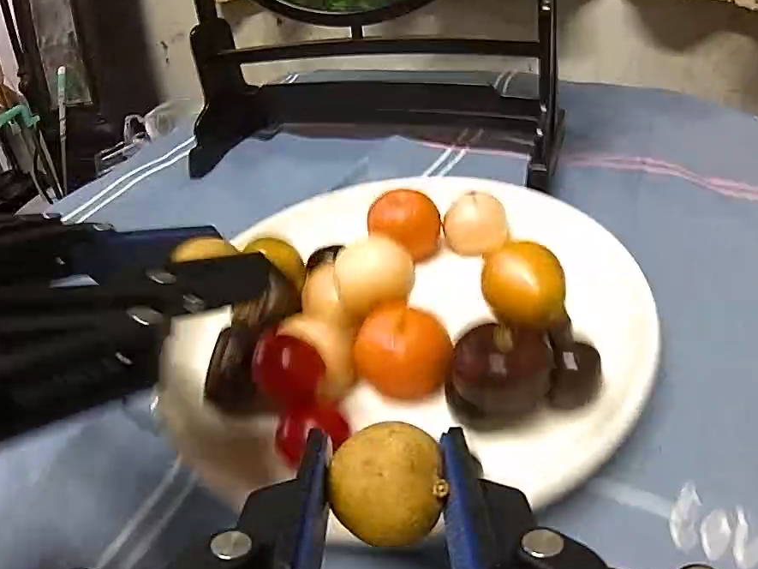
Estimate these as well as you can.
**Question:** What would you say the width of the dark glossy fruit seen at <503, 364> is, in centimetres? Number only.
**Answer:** 3.9

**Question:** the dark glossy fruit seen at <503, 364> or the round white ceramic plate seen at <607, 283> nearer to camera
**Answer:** dark glossy fruit

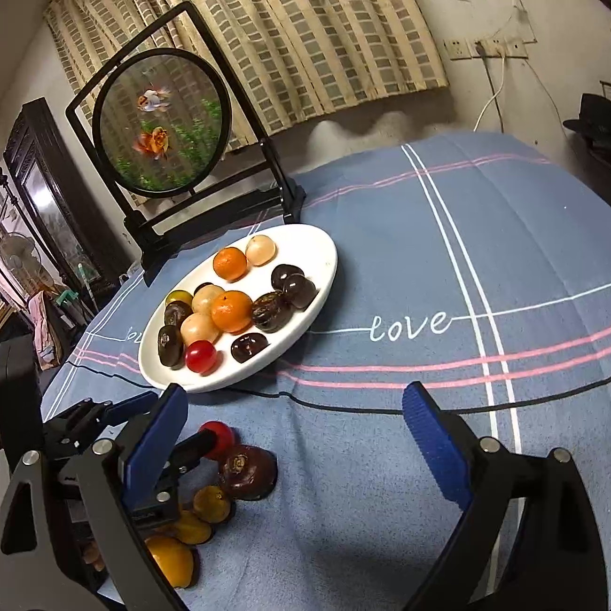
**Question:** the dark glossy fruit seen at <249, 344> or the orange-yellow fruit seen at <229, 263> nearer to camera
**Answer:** dark glossy fruit

